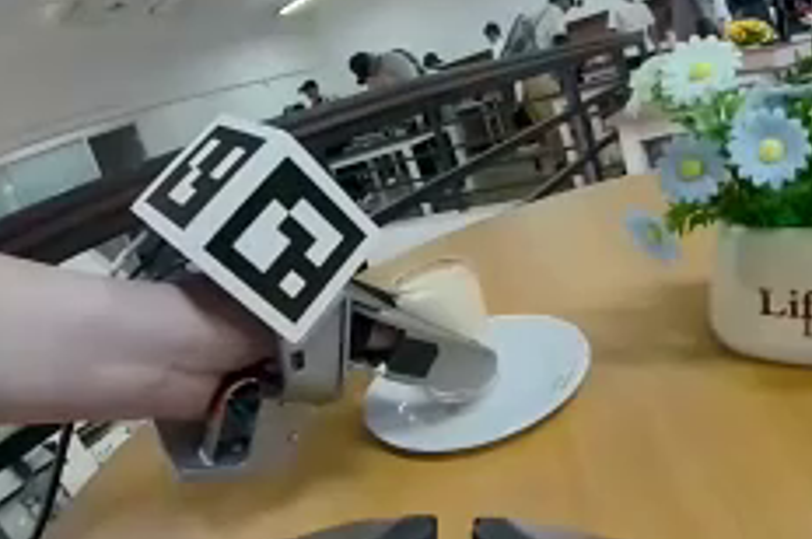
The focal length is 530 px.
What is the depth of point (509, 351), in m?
0.362
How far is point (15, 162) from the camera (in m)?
4.942
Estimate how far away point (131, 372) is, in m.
0.213
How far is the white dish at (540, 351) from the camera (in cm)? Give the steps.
Physical span ≈ 14.6 cm
Edges: (381, 444), (581, 335)
Span in the image = √((581 - 381)² + (444 - 335)²) = 228 px
Distance from the camera = focal length × physical span / span in the image = 530 × 14.6 / 228 = 33.9 cm
